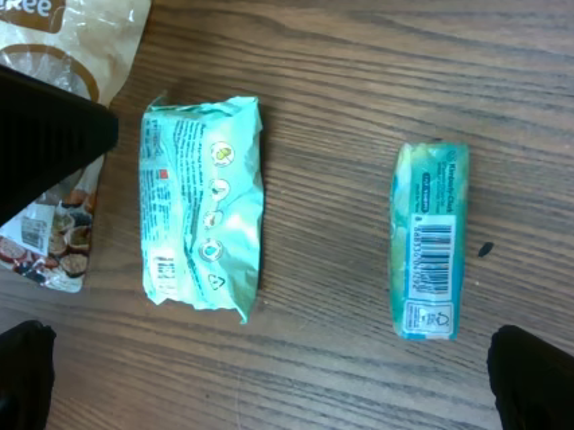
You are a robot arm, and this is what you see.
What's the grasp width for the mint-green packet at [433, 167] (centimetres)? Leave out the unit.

2.7

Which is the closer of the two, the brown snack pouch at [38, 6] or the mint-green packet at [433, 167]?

mint-green packet

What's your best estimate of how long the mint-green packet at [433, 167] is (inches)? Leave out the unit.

2.9

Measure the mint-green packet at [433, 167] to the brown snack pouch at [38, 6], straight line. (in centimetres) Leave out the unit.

23.5

